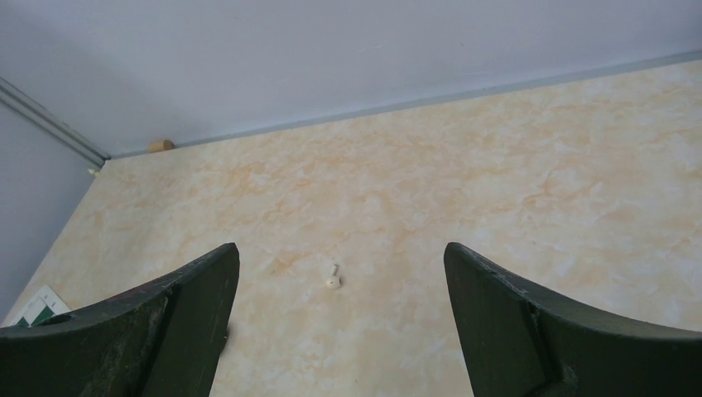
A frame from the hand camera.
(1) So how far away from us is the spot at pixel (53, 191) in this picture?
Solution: Estimated at 0.776m.
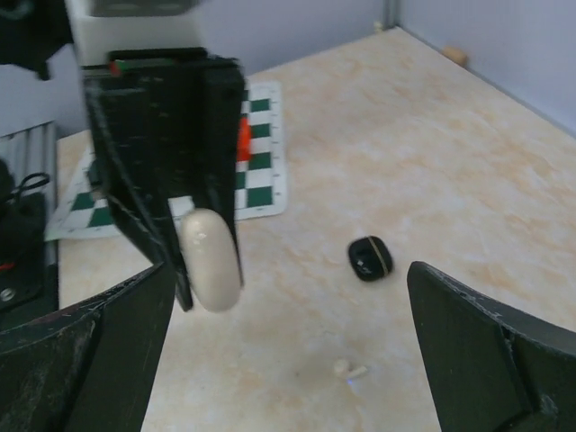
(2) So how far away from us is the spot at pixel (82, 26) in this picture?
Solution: Estimated at 0.166m.
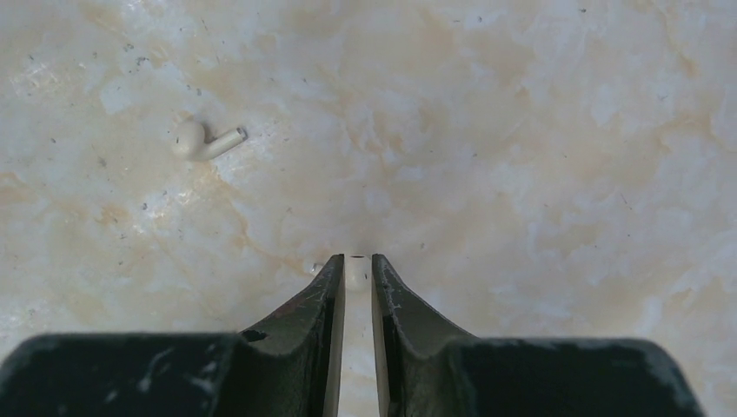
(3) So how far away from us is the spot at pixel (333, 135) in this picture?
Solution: Estimated at 0.184m.
